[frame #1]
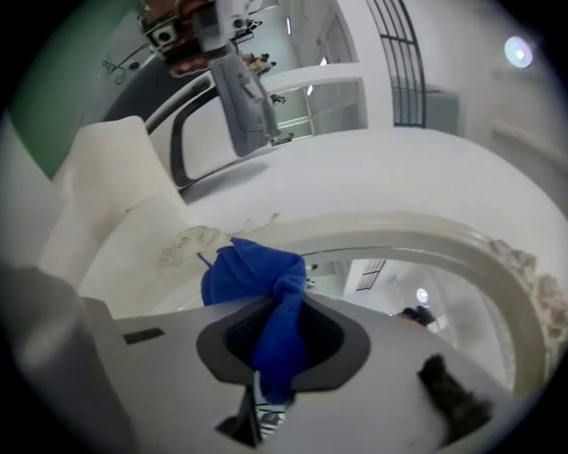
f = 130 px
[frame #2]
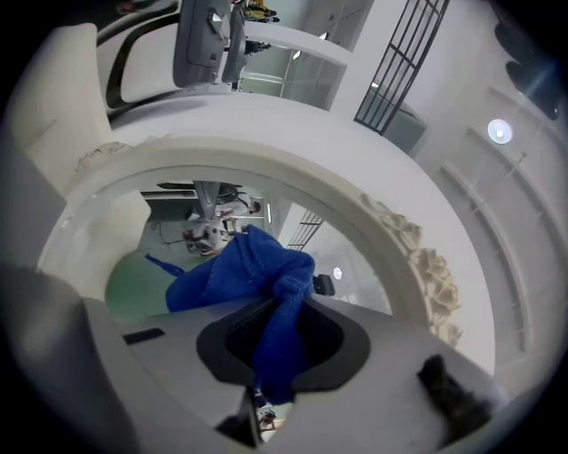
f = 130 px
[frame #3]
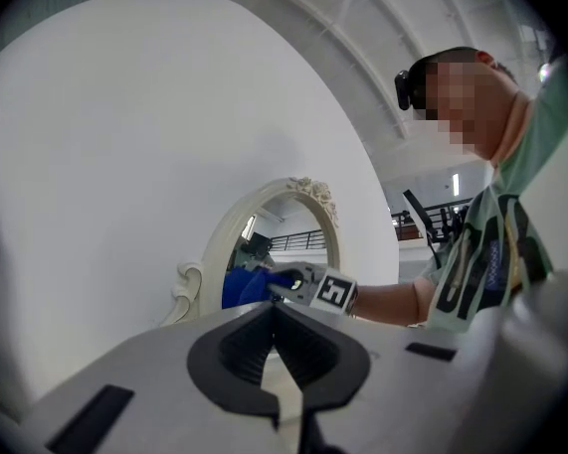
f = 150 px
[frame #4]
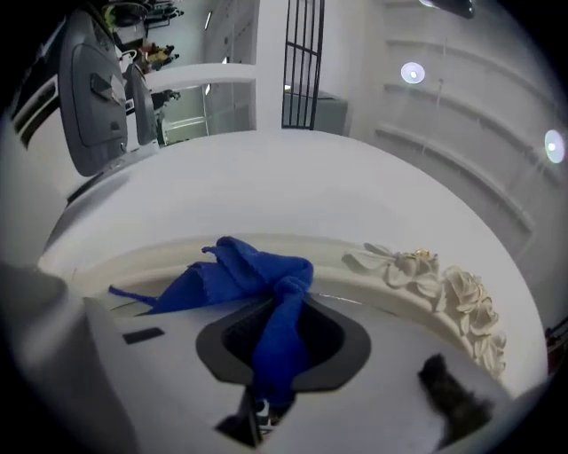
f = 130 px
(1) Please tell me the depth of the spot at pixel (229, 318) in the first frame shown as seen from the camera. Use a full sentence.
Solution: The spot at pixel (229, 318) in the first frame shown sits 2.6 in from the camera.
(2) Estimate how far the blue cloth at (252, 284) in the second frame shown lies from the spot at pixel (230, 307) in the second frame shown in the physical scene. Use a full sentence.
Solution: In the real scene, the spot at pixel (230, 307) in the second frame shown and the blue cloth at (252, 284) in the second frame shown are separated by 1.1 in, point to point.
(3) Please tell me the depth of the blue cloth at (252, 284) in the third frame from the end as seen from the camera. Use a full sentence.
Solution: Relative to the camera, the blue cloth at (252, 284) in the third frame from the end sits at a depth of 4.0 in.
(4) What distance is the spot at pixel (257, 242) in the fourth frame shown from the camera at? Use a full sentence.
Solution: Seen from the camera, the spot at pixel (257, 242) in the fourth frame shown lies at a depth of 4.9 in.
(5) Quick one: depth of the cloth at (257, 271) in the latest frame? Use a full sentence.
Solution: The range from the camera to the cloth at (257, 271) in the latest frame is 3.9 in.
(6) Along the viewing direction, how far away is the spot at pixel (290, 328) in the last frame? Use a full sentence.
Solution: The spot at pixel (290, 328) in the last frame appears at a camera distance of 2.9 in.
